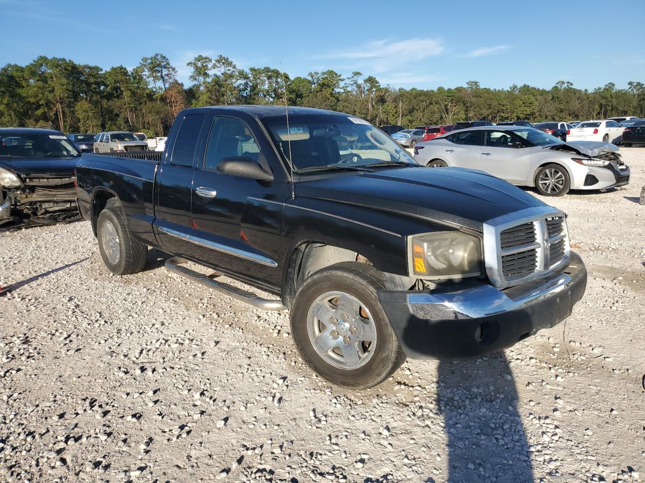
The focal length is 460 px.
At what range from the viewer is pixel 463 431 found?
8.81 feet

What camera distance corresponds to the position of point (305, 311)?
10.3ft

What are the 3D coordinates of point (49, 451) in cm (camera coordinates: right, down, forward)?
(-152, 118, 257)

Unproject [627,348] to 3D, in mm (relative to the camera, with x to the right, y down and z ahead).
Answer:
(2391, 839, 3604)

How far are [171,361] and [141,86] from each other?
70.4m

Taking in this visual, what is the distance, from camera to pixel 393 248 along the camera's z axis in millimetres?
2699

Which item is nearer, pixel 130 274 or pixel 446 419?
pixel 446 419

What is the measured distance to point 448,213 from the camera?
2.75 m

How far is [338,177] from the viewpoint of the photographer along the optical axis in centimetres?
348

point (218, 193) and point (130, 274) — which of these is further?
point (130, 274)

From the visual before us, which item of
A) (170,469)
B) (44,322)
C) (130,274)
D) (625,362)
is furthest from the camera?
(130,274)

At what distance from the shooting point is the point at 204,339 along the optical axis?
393 cm

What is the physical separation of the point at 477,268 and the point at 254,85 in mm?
68293

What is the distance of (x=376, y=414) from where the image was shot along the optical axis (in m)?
2.87

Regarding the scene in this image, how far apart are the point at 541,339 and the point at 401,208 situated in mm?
1928

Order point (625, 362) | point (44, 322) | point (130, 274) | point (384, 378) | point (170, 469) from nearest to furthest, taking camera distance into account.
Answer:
1. point (170, 469)
2. point (384, 378)
3. point (625, 362)
4. point (44, 322)
5. point (130, 274)

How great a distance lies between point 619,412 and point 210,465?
2451mm

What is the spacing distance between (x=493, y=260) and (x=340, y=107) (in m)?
62.8

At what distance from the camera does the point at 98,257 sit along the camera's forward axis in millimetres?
6477

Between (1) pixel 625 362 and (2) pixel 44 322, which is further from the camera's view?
(2) pixel 44 322

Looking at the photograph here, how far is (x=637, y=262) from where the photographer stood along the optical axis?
5668 millimetres

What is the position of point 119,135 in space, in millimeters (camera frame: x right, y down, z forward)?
(-11566, -6063, 26156)

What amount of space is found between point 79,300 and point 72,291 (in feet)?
1.29
